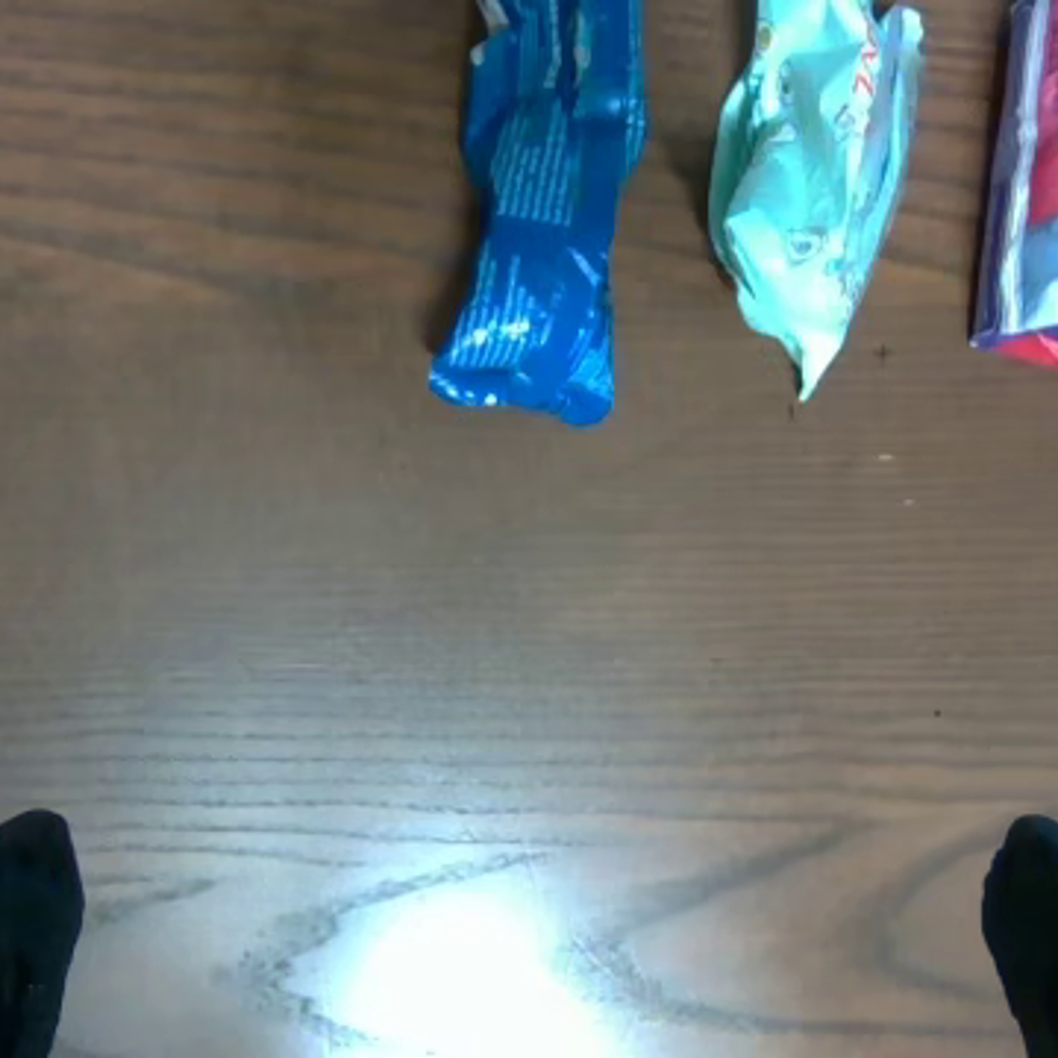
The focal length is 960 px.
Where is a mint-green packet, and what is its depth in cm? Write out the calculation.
Pixel: (824, 98)
Edge pixels: (713, 177), (895, 210)
Size in the image = √((895 − 713)² + (210 − 177)²) = 185 px
True size ≈ 5.7 cm
Distance from the camera = focal length × true size ÷ size in the image = 960 × 5.7 ÷ 185 = 29.6 cm
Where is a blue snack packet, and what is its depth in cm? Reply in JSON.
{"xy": [556, 83], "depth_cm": 27.6}
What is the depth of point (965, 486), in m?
0.33
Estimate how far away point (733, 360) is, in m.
0.32
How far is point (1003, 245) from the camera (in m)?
0.30
